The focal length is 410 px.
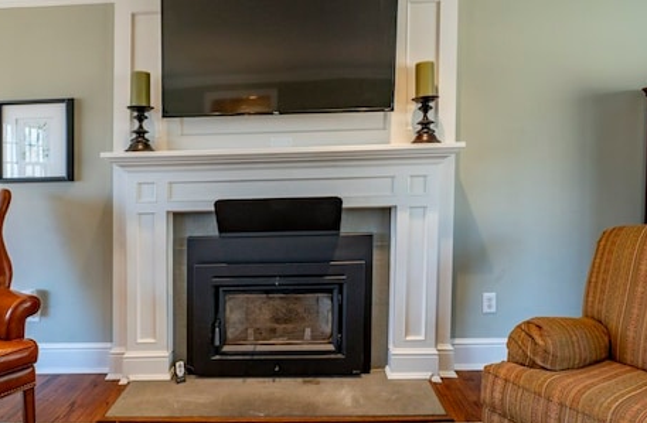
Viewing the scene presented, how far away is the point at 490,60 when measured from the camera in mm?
2482

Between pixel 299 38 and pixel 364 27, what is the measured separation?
36cm

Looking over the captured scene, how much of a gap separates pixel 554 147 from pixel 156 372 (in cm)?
267

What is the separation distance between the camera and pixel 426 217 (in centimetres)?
237

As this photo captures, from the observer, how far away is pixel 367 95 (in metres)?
2.30

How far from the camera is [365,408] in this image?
209 centimetres

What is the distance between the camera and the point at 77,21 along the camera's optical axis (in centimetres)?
237

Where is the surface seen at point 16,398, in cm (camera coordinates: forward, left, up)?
(210, 164, -99)

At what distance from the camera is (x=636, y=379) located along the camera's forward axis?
1423mm

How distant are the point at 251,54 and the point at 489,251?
71.3 inches

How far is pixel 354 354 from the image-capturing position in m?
2.40

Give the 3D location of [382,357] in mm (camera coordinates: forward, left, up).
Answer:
(2504, -346, -871)

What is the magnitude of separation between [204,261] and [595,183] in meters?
2.34

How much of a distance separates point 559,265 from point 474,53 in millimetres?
1365

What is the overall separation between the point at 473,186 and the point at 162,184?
71.9 inches

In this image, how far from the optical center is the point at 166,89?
89.7 inches

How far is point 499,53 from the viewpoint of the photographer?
2.48 meters

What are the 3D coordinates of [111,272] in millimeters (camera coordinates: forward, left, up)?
(2444, 1304, -372)
